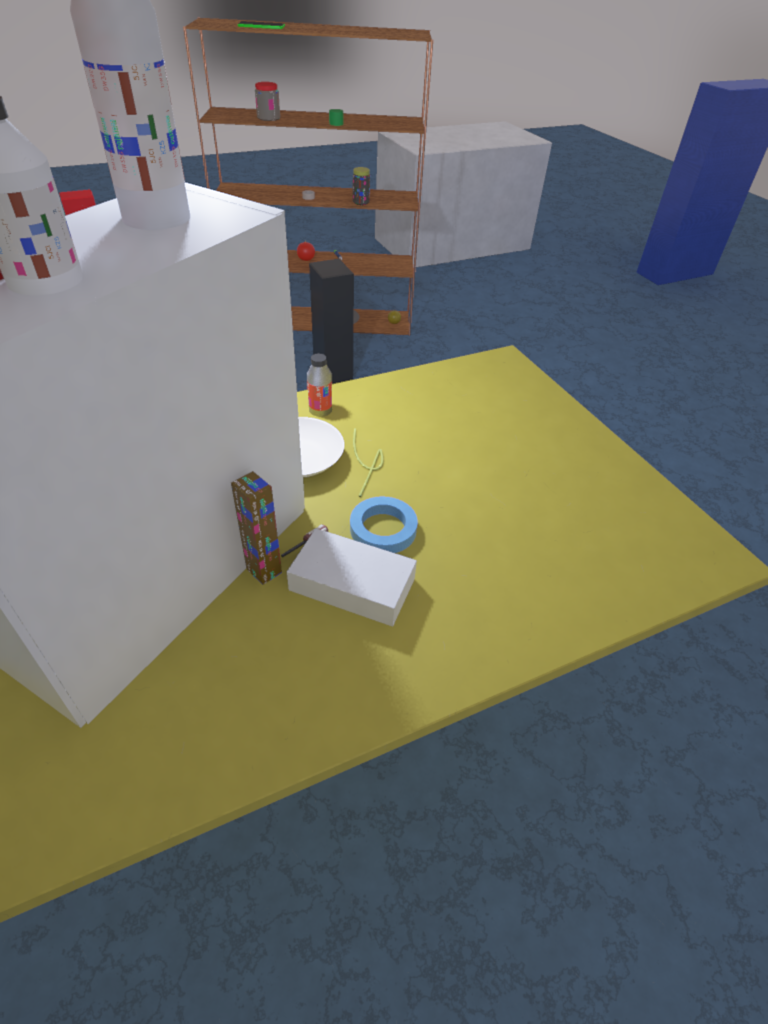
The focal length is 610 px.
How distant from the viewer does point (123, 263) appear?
61.8cm

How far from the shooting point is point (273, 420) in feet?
2.921

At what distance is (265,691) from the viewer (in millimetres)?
838

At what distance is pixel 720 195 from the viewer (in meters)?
3.088

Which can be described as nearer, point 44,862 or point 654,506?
point 44,862

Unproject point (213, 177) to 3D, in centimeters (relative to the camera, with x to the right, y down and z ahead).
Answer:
(-119.3, -234.0, 428.5)

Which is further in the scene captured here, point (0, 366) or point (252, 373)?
point (252, 373)

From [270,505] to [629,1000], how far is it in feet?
3.706

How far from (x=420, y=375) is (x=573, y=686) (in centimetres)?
88.4

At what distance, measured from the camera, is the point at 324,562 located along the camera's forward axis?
94.5 cm

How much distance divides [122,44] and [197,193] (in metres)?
0.205

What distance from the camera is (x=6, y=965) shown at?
3.707 feet

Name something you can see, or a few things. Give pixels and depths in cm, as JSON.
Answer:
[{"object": "bottle", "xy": [319, 386], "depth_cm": 123.4}]

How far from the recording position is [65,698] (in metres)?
0.744

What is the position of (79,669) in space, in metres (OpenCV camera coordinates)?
(-0.368, 0.190, 0.740)

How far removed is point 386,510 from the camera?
3.556 feet

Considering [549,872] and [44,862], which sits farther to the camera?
[549,872]

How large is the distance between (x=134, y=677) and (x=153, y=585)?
0.145m
